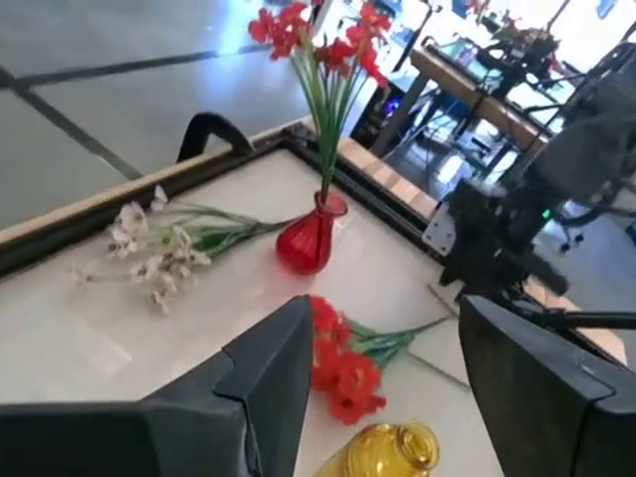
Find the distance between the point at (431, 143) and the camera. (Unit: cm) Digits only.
325.1
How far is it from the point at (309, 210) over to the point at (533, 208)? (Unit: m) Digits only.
0.321
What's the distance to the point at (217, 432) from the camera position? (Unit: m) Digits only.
0.051
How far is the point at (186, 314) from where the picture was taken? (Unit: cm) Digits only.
43.5
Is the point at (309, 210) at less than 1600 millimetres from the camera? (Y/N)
Y.
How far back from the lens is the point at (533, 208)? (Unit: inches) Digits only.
17.4
